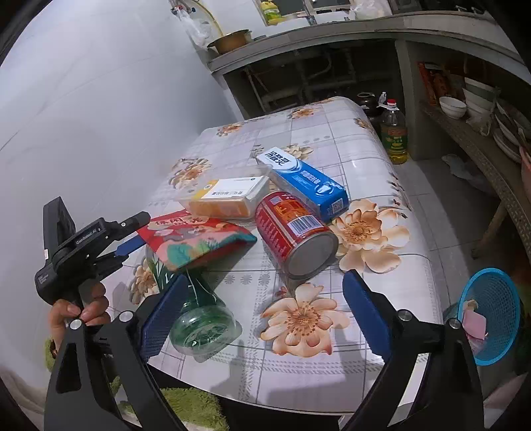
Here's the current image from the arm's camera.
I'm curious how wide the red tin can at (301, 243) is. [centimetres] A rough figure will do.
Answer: 6
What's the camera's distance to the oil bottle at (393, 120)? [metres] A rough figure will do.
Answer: 0.76
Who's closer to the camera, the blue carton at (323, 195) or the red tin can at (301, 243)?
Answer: red tin can
